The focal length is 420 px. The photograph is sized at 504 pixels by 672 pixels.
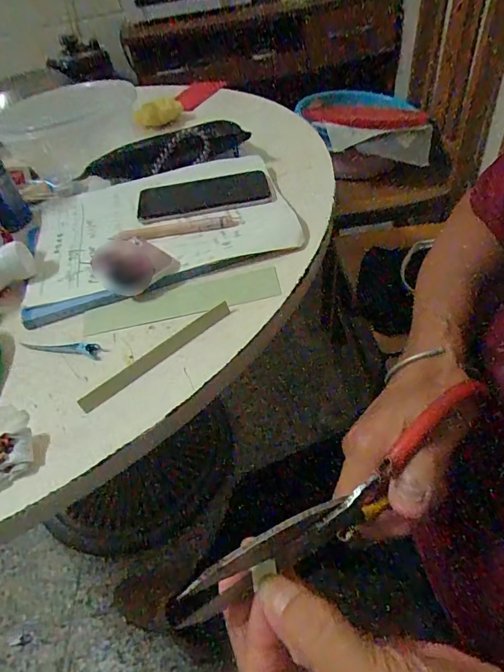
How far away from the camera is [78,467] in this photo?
0.968ft

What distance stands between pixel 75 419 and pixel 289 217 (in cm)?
29.6

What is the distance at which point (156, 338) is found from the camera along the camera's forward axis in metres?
0.377

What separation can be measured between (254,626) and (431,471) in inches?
4.40

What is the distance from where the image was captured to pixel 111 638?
828mm

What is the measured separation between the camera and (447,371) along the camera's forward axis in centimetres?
27.3

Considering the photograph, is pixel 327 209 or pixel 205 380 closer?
pixel 205 380

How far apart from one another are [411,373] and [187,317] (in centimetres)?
20.0

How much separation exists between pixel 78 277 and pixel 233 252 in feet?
0.536

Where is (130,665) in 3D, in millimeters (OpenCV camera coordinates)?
(-231, 625, 794)

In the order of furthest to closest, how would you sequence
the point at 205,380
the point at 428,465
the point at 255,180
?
the point at 255,180
the point at 205,380
the point at 428,465

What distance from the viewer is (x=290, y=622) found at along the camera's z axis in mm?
174

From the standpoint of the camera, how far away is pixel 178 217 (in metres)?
0.483

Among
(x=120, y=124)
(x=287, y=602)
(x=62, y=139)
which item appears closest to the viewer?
(x=287, y=602)

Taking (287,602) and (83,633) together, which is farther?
(83,633)

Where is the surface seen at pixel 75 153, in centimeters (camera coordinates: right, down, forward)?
(-27.6, -28.6, 65.5)

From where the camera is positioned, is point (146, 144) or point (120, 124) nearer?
point (146, 144)

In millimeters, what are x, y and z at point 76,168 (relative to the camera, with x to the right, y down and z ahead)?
(-282, -269, 673)

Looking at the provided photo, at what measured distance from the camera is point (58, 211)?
1.744ft

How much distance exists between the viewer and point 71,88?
73.7 cm

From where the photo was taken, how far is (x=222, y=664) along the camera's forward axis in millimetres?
782

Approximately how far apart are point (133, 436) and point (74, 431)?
0.157ft

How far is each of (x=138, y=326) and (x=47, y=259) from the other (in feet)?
0.536
